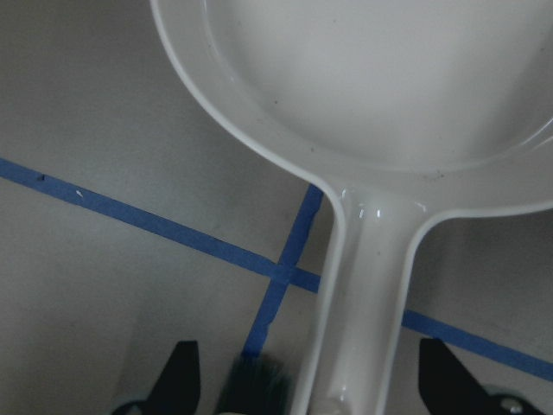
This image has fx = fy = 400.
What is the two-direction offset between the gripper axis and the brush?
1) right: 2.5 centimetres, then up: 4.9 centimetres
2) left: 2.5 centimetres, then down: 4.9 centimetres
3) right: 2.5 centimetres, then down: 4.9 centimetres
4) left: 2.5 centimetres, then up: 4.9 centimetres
2
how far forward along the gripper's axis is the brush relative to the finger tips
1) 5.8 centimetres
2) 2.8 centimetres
1
